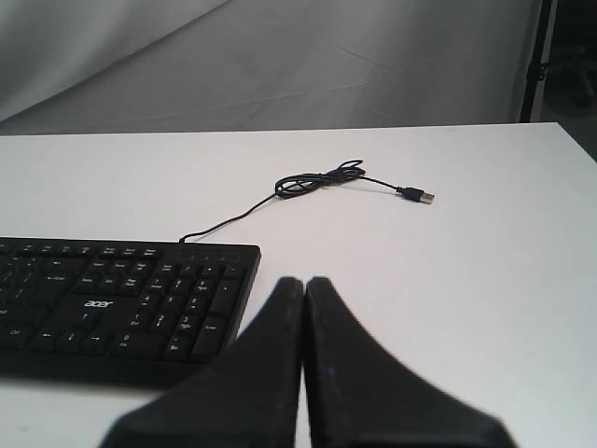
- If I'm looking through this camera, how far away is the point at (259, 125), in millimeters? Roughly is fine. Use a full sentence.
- The camera sees the point at (259, 125) at a depth of 1157mm.
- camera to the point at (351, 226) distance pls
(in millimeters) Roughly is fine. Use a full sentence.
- The point at (351, 226) sits 471mm from the camera.
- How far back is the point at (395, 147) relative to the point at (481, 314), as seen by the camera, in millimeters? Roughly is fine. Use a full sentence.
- The difference in camera distance, the point at (395, 147) minus the point at (481, 314), is 267mm.
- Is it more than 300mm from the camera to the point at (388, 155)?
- yes
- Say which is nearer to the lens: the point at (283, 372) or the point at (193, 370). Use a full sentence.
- Between the point at (283, 372) and the point at (193, 370), the one that comes first in depth is the point at (283, 372).
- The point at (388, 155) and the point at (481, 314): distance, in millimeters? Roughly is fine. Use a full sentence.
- The distance from the point at (388, 155) to the point at (481, 314) is 289mm.
